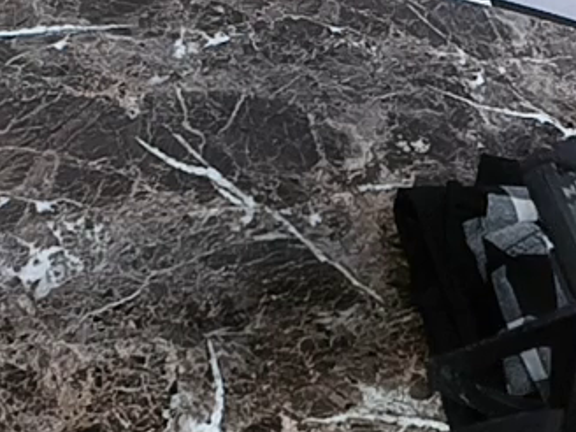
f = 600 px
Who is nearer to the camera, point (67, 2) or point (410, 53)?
The closer one is point (67, 2).
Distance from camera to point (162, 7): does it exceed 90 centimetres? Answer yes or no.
No
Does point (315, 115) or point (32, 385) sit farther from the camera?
point (315, 115)
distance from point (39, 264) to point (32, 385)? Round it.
roughly 6 centimetres
